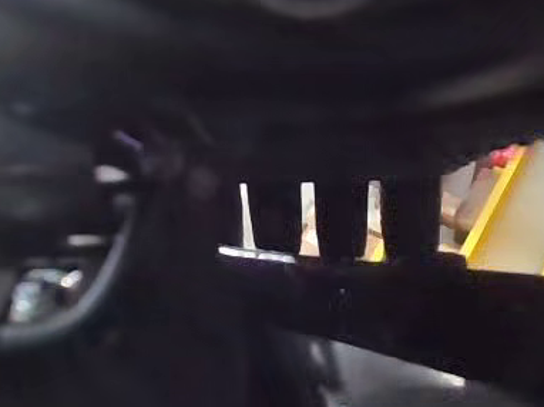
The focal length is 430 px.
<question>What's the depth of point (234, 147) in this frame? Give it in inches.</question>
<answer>2.1 in</answer>
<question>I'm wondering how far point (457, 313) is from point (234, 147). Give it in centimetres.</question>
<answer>4.6 cm</answer>
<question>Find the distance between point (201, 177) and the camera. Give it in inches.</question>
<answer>2.1 in</answer>
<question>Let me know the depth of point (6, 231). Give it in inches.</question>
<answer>1.9 in</answer>
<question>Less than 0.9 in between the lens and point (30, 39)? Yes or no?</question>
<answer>no</answer>
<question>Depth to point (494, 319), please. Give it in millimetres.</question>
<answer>65 mm</answer>
